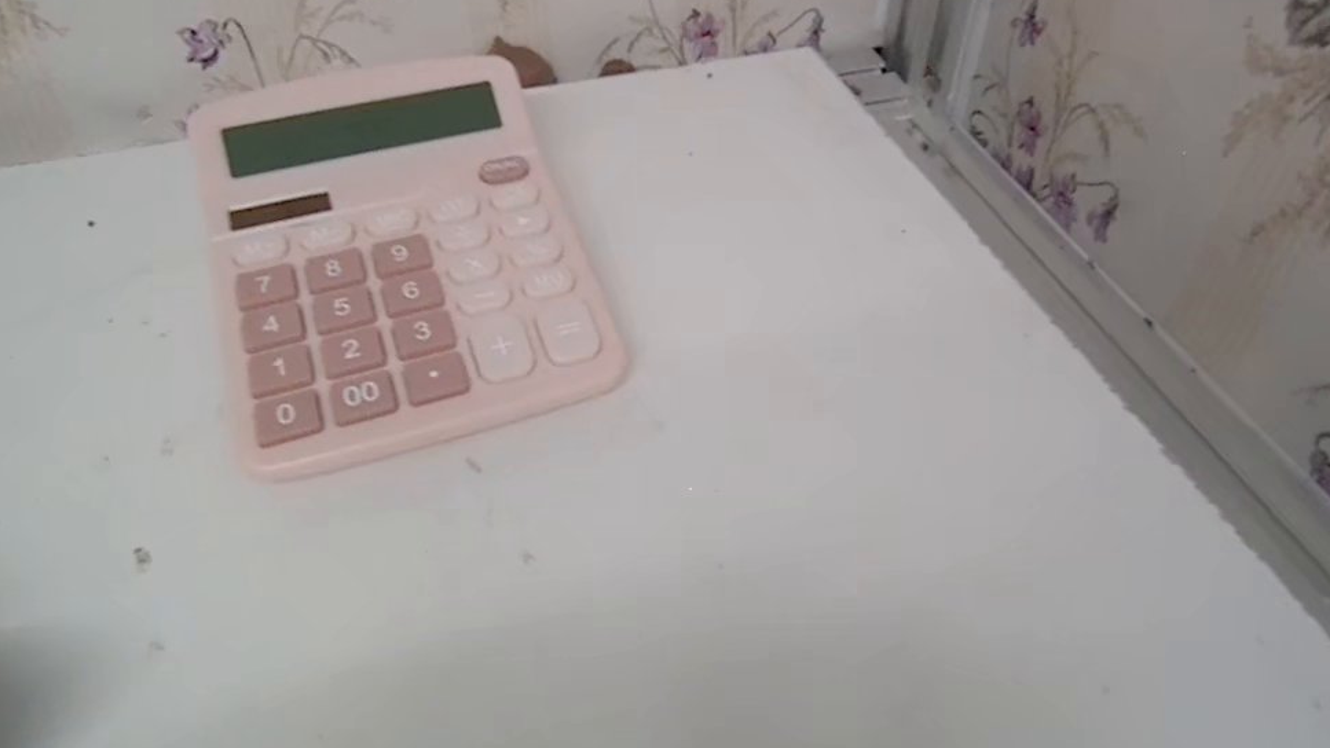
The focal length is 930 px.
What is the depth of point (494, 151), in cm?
34.1
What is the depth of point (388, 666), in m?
0.229
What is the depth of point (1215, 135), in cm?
37.0
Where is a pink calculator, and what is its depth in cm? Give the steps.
Location: (411, 315)
Edge pixels: (220, 299), (567, 210)
Size in pixels = √((567 - 220)² + (299 - 210)²) = 358 px
True size ≈ 11.7 cm
Distance from the camera = focal length × true size / size in pixels = 930 × 11.7 / 358 = 30.4 cm
